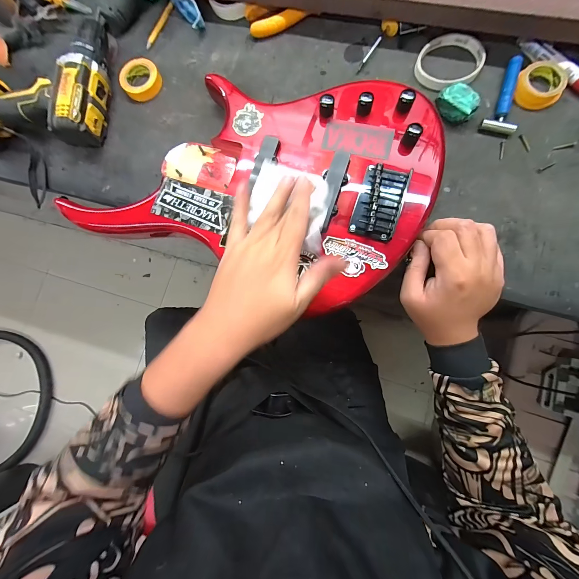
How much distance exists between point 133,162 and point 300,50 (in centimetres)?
30.7

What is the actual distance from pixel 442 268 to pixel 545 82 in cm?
31.7

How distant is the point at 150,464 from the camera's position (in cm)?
27.0

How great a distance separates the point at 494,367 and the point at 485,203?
0.680 feet

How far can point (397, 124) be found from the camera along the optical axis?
11.97 inches

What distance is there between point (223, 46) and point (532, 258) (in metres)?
0.539

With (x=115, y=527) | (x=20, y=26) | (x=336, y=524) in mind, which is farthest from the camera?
(x=20, y=26)

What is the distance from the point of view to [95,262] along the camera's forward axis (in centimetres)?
113.5

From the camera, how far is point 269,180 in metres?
0.299

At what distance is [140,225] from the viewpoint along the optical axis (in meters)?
0.324

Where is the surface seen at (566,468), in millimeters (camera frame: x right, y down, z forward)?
(660, 425, 600)

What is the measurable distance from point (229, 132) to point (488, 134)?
343 millimetres

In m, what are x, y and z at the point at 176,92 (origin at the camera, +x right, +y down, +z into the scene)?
(-0.177, -0.308, 0.395)

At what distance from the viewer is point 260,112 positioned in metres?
0.323

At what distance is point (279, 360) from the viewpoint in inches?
20.34

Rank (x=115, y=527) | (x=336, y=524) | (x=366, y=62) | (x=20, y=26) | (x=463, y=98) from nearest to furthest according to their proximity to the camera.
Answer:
1. (x=336, y=524)
2. (x=115, y=527)
3. (x=463, y=98)
4. (x=366, y=62)
5. (x=20, y=26)

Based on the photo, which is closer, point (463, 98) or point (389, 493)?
point (389, 493)

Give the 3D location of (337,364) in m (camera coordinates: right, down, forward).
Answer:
(0.089, 0.139, 0.464)

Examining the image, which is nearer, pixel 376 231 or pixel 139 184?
pixel 376 231

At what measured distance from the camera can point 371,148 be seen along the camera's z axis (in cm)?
30.3

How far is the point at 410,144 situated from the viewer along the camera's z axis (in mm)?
294

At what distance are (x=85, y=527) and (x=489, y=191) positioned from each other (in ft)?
1.861

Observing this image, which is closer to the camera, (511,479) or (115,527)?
(115,527)
